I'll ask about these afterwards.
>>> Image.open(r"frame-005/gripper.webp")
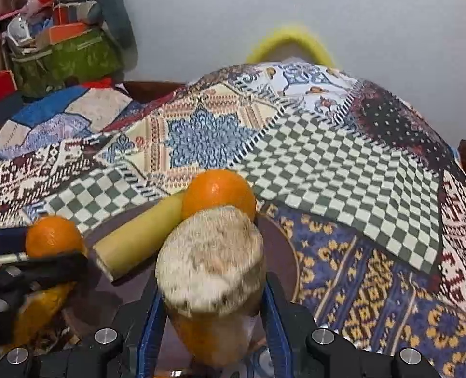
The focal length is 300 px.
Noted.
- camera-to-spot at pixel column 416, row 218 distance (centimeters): 29
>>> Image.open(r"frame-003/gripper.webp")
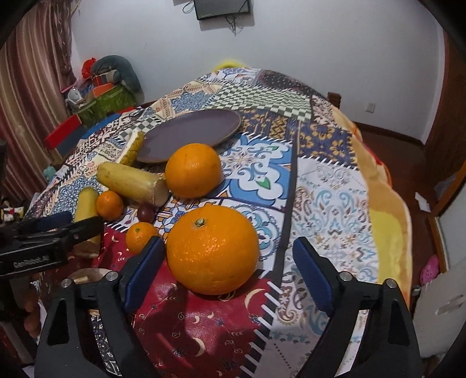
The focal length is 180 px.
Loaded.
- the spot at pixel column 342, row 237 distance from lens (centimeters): 15
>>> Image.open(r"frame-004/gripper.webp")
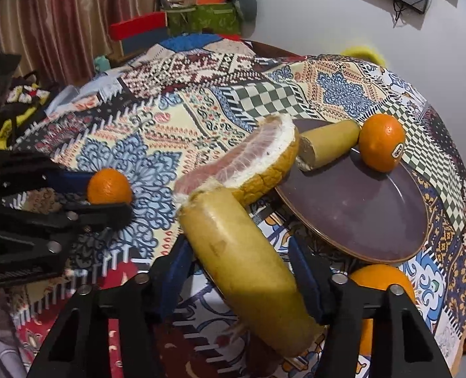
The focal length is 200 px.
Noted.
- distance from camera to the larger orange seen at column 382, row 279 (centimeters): 9
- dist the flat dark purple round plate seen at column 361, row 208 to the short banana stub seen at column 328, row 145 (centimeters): 7
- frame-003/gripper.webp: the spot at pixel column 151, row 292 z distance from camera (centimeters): 12
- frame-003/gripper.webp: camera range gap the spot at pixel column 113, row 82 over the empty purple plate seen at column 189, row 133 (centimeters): 87
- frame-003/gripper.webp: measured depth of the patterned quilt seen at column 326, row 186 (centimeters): 20
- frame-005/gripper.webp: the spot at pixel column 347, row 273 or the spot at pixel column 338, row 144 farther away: spot at pixel column 338, row 144
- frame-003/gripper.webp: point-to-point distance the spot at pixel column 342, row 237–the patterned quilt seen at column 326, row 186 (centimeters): 7
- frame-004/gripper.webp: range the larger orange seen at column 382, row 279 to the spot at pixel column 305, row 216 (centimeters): 7
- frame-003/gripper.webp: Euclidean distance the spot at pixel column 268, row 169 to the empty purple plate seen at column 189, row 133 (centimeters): 18
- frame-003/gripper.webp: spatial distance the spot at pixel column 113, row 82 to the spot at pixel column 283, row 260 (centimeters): 186
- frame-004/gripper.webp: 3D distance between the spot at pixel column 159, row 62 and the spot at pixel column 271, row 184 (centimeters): 31
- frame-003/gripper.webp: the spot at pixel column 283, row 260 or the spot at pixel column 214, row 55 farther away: spot at pixel column 214, row 55
